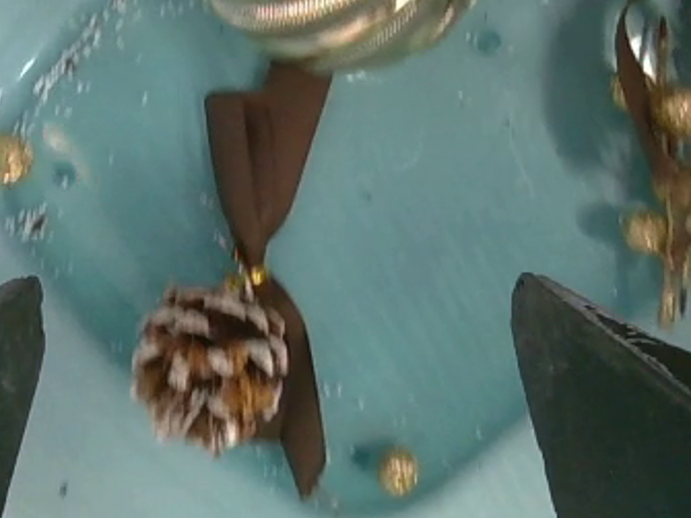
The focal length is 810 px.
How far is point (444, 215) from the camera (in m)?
0.243
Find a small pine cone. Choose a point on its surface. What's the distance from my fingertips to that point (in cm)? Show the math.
Where the fingertips would meet: pixel (275, 291), depth ≈ 14.9 cm
Small pine cone: pixel (211, 353), depth ≈ 21.1 cm
Forward = object depth - fingertip depth = 21.1 - 14.9 = 6.2 cm
Right of the fingertips ≈ -1.8 cm
Down from the fingertips ≈ 2.4 cm
Distance = √(forward² + right² + down²) = √(6.2² + (-1.8)² + 2.4²) = 6.9 cm
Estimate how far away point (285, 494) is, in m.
0.251
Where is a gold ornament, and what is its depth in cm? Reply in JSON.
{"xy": [5, 157], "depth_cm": 23.7}
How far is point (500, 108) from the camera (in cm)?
24.0
